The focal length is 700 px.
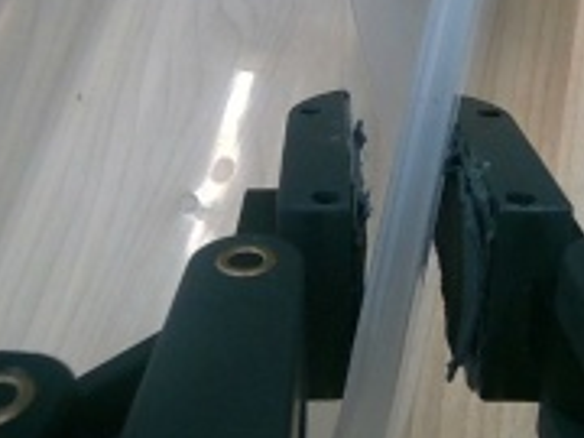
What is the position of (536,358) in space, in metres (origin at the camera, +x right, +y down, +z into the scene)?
(0.029, 0.016, 0.082)

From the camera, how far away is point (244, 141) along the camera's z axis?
0.649ft

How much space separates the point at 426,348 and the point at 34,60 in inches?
5.92

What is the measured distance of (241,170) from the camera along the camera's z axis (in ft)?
0.639

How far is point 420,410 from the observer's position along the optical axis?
0.163 meters

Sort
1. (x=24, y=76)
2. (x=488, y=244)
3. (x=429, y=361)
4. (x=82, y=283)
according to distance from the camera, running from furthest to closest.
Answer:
(x=24, y=76)
(x=82, y=283)
(x=429, y=361)
(x=488, y=244)

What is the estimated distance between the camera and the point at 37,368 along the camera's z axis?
2.60 inches

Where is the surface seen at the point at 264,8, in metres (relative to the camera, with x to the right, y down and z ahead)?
(-0.008, -0.065, 0.212)

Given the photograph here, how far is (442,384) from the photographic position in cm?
16.4

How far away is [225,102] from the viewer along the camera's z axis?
0.668 ft

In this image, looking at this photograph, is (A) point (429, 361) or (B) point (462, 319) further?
(A) point (429, 361)

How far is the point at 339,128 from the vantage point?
0.100 meters

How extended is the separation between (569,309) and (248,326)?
0.033 meters

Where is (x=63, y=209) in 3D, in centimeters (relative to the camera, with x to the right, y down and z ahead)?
(-6.4, -0.3, 20.3)

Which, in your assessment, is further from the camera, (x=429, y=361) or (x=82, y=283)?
(x=82, y=283)

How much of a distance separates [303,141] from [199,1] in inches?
5.40

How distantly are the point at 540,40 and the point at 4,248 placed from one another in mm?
160

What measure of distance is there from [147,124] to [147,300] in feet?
0.170

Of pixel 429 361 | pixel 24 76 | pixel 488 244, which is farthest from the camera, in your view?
pixel 24 76

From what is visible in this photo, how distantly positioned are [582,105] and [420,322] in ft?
0.236

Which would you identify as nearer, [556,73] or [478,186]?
[478,186]

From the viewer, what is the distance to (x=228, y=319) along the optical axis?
0.226 feet

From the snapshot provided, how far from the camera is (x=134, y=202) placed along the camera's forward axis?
0.199 m
